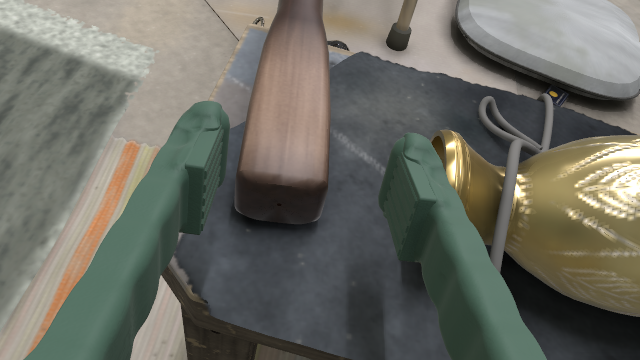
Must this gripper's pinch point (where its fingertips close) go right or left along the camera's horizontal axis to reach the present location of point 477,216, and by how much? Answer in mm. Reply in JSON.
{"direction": "right", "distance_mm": 68}

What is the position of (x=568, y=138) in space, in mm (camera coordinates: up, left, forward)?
(27, -160, 305)

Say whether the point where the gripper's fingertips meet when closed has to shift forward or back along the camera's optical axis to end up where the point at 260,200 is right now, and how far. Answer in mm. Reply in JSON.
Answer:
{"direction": "forward", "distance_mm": 34}

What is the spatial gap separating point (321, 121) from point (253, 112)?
3.3 centimetres

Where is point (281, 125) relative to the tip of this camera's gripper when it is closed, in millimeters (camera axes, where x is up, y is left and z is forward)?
(18, 13, 44)

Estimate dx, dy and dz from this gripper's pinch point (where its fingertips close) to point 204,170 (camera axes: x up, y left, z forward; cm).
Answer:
(-0.5, 2.9, -4.0)

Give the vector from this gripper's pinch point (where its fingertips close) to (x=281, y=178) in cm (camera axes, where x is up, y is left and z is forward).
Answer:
(-0.7, 1.2, 2.6)

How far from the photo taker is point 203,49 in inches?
30.73

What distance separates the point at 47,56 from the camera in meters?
0.705

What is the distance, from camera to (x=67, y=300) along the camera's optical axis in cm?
8.8

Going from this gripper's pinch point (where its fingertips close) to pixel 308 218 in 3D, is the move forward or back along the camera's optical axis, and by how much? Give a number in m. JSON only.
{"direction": "forward", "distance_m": 0.043}

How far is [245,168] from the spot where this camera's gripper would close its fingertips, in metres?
0.037

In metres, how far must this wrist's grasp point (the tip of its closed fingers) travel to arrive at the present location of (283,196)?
0.036

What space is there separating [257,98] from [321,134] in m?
0.037

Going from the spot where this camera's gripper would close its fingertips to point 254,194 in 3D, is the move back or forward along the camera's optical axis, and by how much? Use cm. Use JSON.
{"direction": "forward", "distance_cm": 3.1}

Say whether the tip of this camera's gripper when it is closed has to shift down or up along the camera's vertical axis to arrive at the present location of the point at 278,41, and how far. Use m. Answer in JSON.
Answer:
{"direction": "up", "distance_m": 0.070}

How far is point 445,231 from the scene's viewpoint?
0.133 metres

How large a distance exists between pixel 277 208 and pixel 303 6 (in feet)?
0.474

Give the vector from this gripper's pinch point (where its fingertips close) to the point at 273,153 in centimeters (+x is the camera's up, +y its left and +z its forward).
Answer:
(0.4, 1.6, 3.2)

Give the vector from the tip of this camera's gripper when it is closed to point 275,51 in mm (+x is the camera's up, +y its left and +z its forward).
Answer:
(62, 20, 81)
